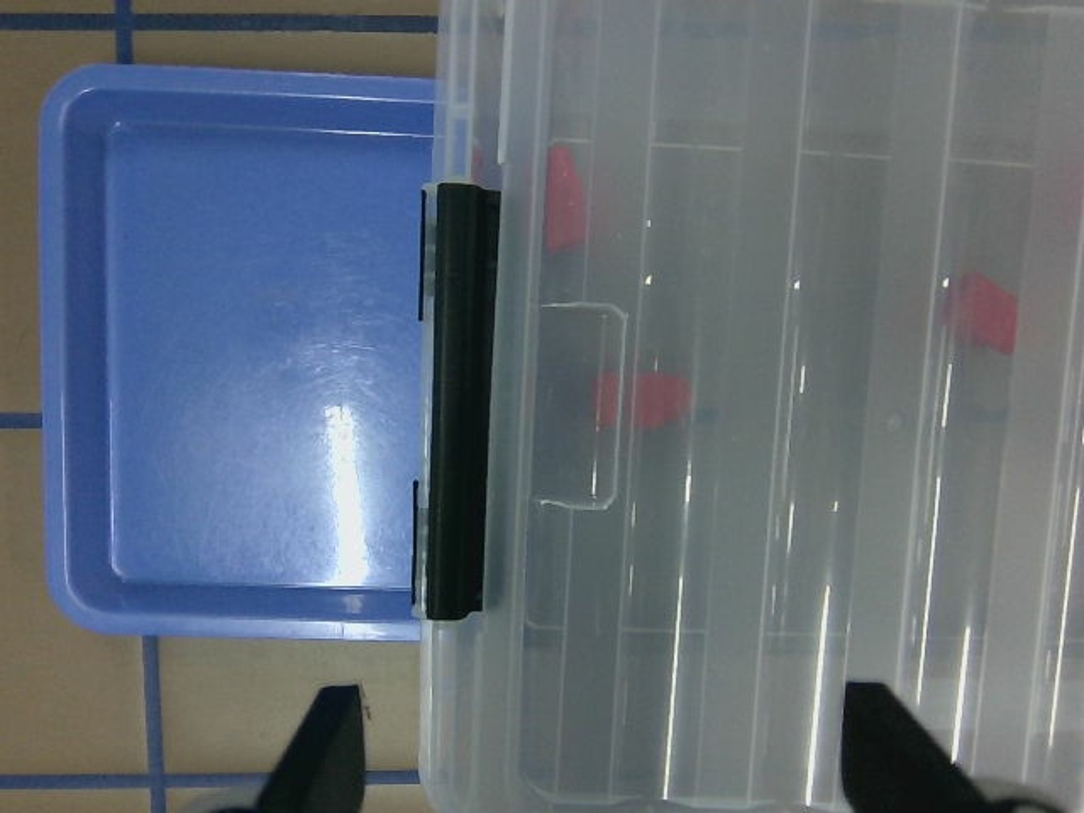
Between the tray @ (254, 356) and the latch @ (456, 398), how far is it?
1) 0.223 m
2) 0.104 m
1) 0.223 m
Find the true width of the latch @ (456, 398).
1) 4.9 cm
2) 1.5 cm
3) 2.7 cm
3) 2.7 cm
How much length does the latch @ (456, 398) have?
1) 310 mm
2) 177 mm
2) 177 mm
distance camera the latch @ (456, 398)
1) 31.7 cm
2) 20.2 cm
1) 31.7 cm
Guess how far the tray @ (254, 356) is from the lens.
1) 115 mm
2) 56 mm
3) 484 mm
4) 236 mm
3) 484 mm
